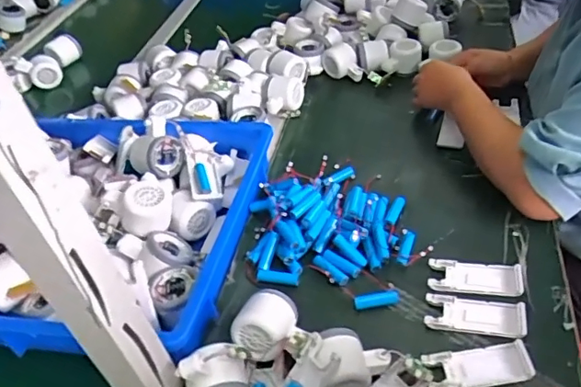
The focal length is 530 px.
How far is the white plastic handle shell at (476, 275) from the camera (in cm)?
61.8
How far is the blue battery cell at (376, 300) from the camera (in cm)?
60.7
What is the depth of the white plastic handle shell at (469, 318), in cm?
58.3
